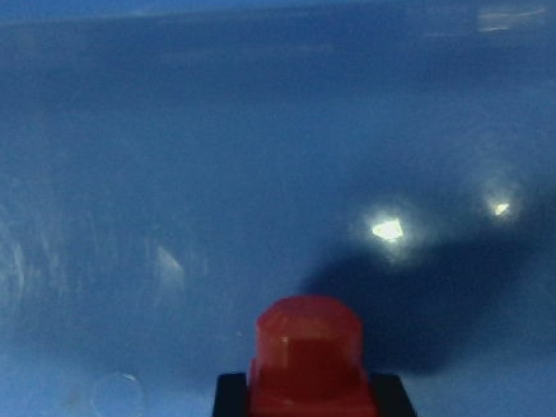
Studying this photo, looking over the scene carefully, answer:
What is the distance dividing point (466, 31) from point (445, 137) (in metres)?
0.03

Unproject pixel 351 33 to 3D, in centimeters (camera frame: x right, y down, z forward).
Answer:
(1.9, -4.6, 15.4)

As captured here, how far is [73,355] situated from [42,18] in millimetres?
96

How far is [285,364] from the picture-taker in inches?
5.60

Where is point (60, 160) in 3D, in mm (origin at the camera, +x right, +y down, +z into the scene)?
(-60, -13, 162)

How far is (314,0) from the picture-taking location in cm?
15.2

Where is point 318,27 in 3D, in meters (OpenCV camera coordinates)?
(0.011, -0.048, 0.154)

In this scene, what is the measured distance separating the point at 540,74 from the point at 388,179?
48 millimetres

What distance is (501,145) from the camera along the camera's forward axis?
15.9 cm

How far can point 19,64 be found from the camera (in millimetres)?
157

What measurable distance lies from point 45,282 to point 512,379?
0.451ft

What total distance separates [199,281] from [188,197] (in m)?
0.02

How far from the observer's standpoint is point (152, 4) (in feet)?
0.49

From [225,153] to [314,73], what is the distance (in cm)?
3.2

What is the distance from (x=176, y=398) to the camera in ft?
0.57

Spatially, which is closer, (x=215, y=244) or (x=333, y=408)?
(x=333, y=408)

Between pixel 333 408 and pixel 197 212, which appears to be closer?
pixel 333 408

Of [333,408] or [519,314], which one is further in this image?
[519,314]

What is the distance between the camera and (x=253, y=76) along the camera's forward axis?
0.514 ft

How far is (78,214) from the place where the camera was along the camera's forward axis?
0.541 ft

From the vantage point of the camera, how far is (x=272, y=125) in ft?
0.52
